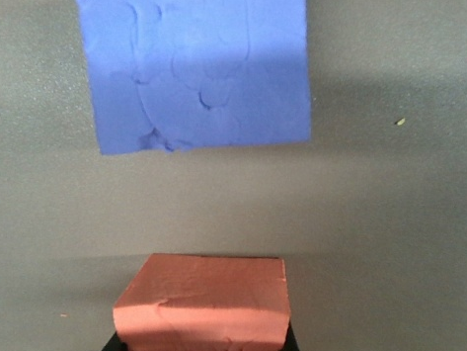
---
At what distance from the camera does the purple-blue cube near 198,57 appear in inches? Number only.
4.2
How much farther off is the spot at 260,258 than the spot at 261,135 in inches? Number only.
2.6
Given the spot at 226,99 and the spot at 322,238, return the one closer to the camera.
spot at 226,99
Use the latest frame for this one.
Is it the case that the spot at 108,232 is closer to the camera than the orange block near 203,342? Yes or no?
No
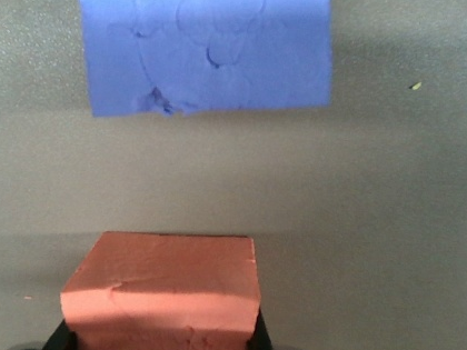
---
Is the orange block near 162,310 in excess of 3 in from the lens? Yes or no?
Yes
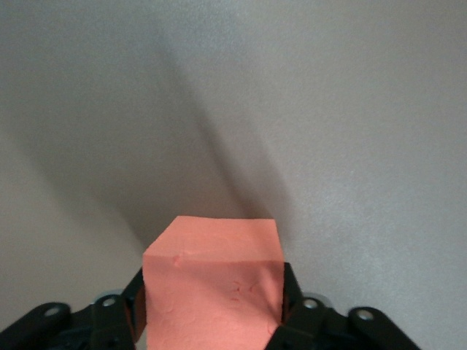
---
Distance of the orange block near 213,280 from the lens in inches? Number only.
4.9
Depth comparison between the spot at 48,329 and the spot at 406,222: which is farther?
spot at 406,222
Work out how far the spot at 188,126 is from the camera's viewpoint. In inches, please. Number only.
6.5
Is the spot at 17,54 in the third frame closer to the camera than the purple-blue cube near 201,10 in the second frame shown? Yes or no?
No
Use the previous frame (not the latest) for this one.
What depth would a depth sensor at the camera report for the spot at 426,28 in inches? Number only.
6.5
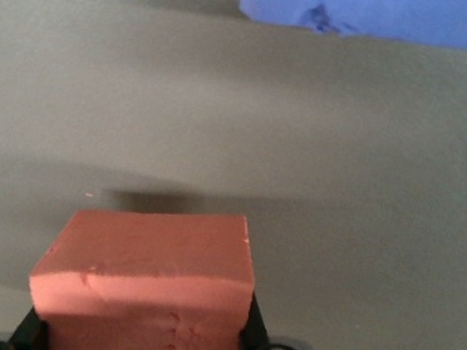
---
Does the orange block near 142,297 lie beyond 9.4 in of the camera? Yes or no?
No
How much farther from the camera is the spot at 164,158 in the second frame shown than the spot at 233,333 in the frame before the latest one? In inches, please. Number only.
1.7
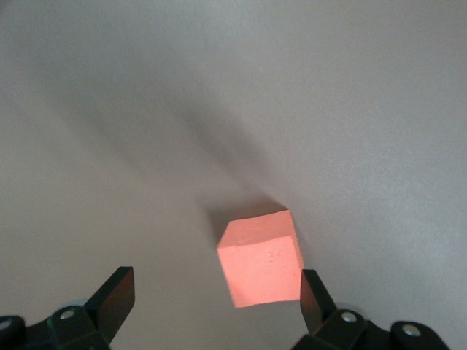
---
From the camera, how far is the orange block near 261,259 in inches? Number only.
8.6
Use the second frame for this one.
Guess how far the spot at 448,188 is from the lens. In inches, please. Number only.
7.2
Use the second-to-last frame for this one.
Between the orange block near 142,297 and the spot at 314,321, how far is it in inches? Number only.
4.8
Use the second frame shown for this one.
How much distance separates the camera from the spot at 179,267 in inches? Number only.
5.9
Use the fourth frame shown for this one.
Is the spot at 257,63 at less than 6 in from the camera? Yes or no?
No
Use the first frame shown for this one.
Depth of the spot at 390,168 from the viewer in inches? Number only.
6.7
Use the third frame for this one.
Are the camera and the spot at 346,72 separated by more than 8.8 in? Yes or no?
No
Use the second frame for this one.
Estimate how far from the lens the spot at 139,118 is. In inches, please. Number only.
6.5
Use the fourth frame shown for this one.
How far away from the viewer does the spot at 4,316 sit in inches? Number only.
8.9
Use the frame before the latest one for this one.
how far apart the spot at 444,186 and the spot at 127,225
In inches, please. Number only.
5.2
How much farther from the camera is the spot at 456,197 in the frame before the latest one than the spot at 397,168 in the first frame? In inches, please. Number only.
1.7
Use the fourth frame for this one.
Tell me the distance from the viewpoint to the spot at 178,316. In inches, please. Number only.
5.4
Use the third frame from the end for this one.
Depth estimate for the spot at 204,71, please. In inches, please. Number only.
6.3
